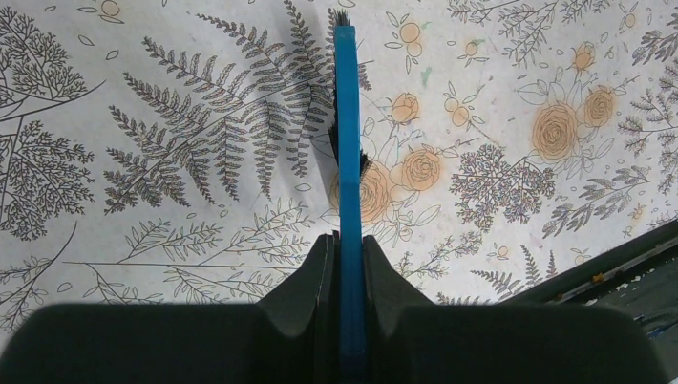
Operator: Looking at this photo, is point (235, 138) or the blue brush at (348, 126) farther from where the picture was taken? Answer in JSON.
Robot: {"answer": "point (235, 138)"}
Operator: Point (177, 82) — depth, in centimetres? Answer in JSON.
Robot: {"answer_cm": 21.2}
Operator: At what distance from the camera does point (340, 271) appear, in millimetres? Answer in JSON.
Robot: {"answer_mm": 117}
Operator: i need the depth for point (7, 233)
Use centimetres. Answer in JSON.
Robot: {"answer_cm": 20.4}
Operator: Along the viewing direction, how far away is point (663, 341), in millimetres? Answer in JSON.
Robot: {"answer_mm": 347}
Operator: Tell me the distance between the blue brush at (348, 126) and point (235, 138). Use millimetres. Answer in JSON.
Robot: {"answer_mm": 97}
